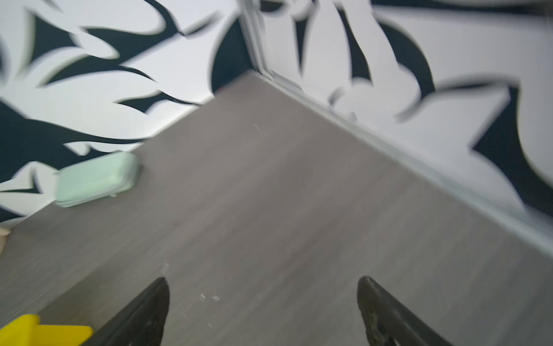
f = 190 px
Exceeds 5 cm in width: the green case? Yes or no? -> Yes
distance camera the green case
Round it. -> About 35 cm
